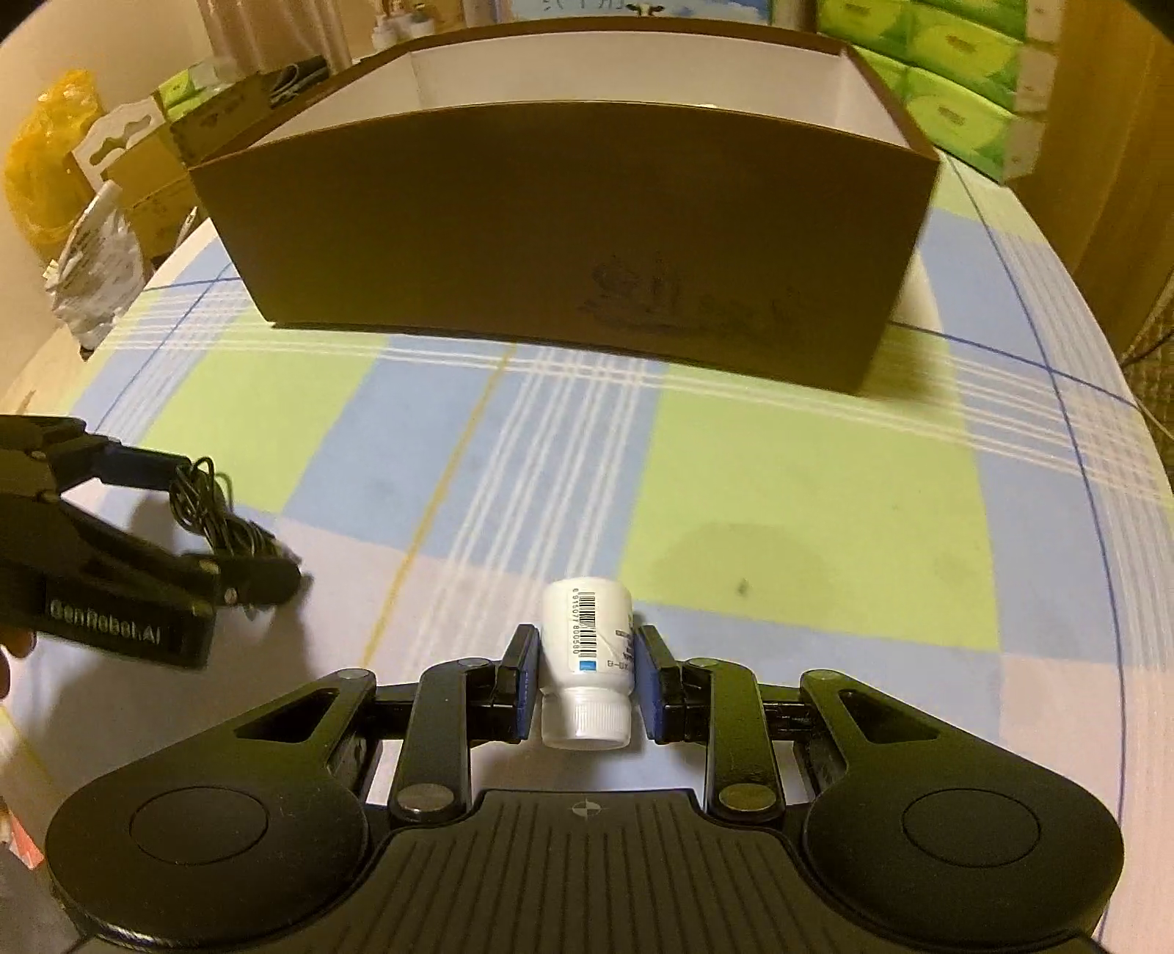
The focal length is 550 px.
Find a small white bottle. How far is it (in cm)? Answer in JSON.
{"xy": [585, 671], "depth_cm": 12.7}
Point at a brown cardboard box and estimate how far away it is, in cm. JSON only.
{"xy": [711, 194], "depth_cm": 16.7}
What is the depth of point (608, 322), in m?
0.234
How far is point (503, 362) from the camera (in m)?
0.253
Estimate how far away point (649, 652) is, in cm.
11.7
